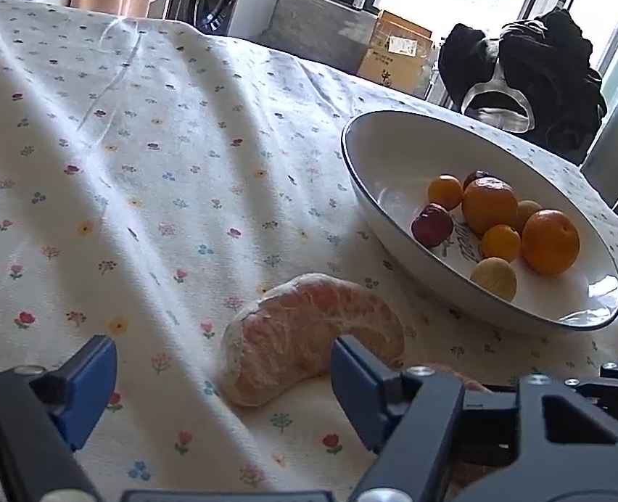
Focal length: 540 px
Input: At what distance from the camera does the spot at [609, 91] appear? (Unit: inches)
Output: That's 54.2 in.
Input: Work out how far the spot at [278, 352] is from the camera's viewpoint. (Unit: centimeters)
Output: It's about 20.5 cm away.
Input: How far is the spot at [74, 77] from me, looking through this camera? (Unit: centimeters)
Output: Approximately 33.5 cm.
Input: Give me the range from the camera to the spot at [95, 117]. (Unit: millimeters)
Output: I'd say 303 mm.
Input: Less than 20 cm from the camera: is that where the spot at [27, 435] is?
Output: Yes
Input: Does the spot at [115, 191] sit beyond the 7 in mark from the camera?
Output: Yes
